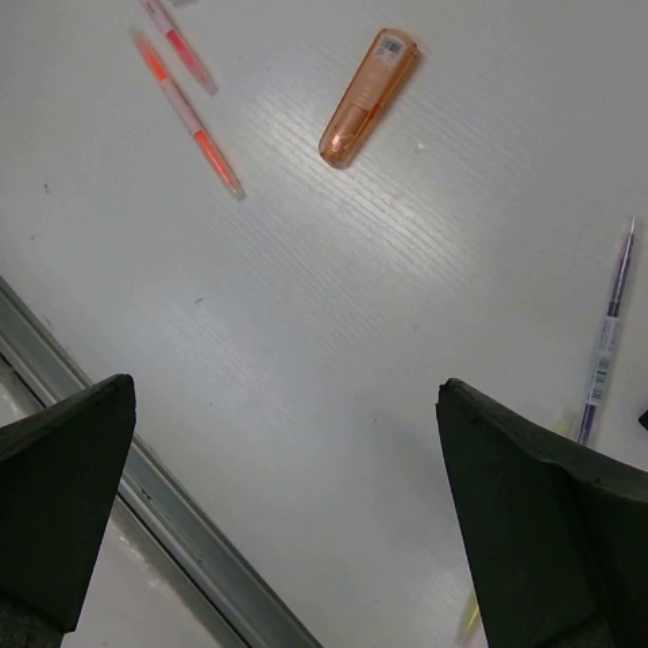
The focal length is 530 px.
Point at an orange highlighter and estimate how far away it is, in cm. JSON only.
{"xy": [367, 97], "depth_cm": 31.7}
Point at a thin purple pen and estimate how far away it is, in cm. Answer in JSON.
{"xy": [606, 331], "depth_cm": 28.1}
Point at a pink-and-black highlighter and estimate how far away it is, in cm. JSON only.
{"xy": [185, 53], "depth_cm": 36.8}
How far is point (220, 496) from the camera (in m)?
0.367
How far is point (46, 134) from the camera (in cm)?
41.4
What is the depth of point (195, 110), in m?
0.369
